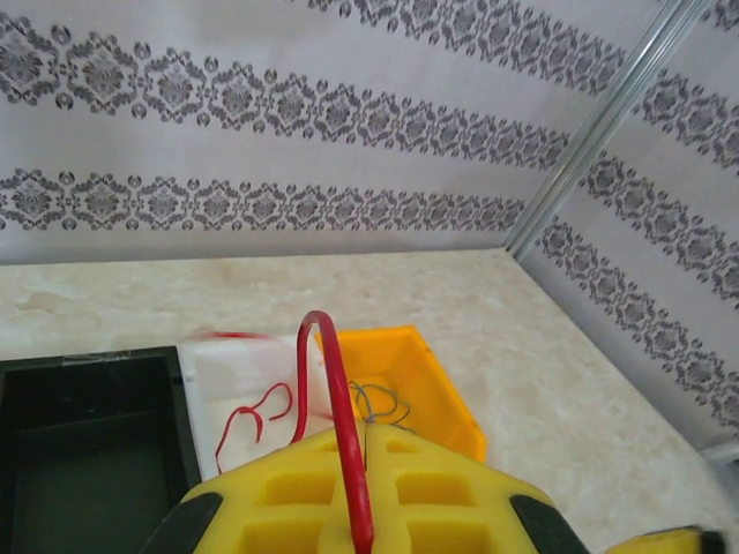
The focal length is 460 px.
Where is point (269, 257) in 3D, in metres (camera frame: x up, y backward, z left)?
(0.031, -0.611, 0.124)

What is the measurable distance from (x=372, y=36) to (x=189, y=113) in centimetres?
20.7

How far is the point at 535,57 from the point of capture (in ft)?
1.955

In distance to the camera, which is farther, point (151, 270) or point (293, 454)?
point (151, 270)

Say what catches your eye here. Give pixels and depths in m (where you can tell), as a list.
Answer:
- red cable (331, 382)
- yellow bin (445, 398): 0.440 m
- black bin (81, 463): 0.346 m
- white bin (232, 374): 0.405 m

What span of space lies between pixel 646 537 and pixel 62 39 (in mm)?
588

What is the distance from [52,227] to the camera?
465 mm

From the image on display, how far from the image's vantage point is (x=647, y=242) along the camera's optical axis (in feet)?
2.275

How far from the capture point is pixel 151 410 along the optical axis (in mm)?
392

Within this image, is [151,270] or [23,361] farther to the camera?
[151,270]

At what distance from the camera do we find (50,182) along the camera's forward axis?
0.434 meters

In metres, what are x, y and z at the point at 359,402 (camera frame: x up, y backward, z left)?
(-0.128, -0.480, 0.002)

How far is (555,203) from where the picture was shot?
2.662ft

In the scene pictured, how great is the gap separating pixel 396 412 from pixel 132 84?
1.352ft

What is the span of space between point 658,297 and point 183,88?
0.703 m

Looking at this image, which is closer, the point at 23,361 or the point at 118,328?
the point at 23,361

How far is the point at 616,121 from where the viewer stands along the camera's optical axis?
2.339ft

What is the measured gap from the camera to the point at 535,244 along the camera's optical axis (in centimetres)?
85.9
